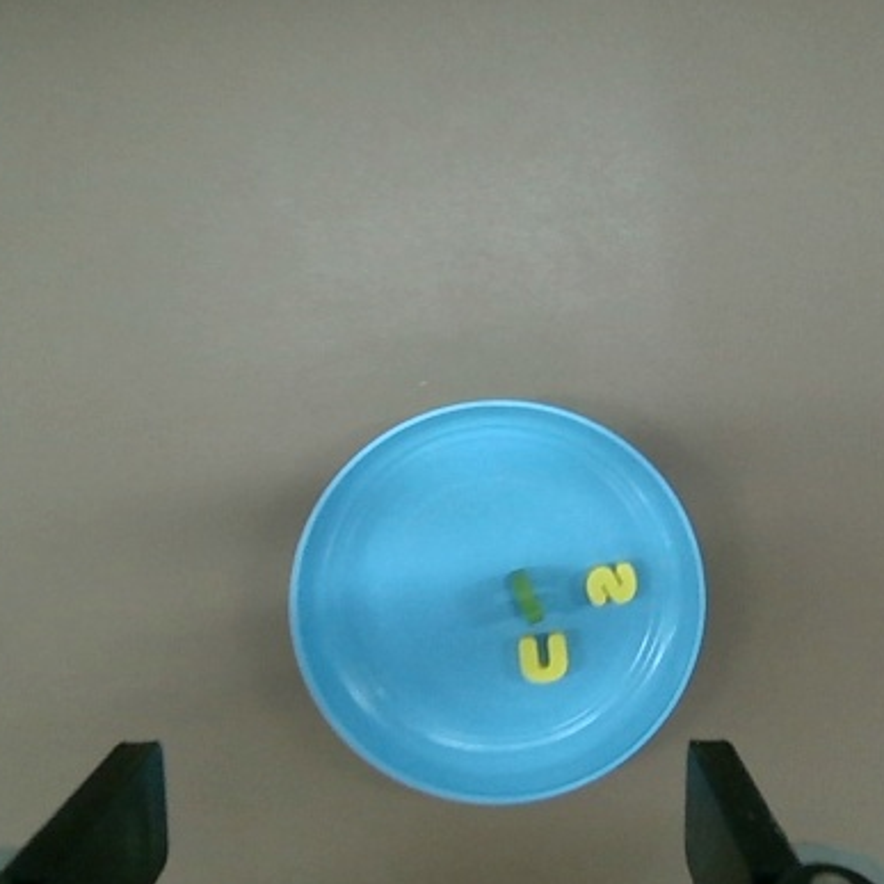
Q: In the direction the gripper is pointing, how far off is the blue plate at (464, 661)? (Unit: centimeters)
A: Roughly 27.0 centimeters.
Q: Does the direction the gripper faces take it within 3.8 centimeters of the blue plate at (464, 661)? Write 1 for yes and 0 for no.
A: 0
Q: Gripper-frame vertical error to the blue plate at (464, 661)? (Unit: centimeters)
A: Down 7.9 centimeters.
